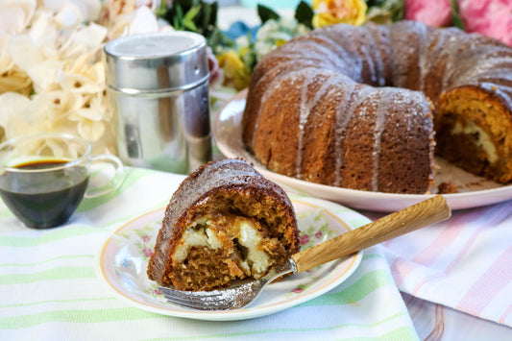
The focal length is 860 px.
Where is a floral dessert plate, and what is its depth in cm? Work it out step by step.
Position in the image: (272, 299)
Edge pixels: (99, 274), (360, 253)
Apparent size = √((360 − 99)² + (274 − 253)²) = 262 px
Real size ≈ 15.5 cm
Depth = focal length × real size / apparent size = 860 × 15.5 / 262 = 50.9 cm
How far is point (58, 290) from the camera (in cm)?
51.6
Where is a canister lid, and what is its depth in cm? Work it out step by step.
Position in the image: (157, 61)
Edge pixels: (106, 66), (207, 58)
Apparent size = √((207 − 106)² + (66 − 58)²) = 101 px
Real size ≈ 7.4 cm
Depth = focal length × real size / apparent size = 860 × 7.4 / 101 = 63.0 cm
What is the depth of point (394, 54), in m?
0.794
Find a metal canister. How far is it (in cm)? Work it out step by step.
Position in the image: (160, 99)
Edge pixels: (150, 33), (171, 171)
Apparent size = √((171 − 150)² + (171 − 33)²) = 140 px
Real size ≈ 10.5 cm
Depth = focal length × real size / apparent size = 860 × 10.5 / 140 = 64.5 cm
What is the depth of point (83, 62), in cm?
67.6
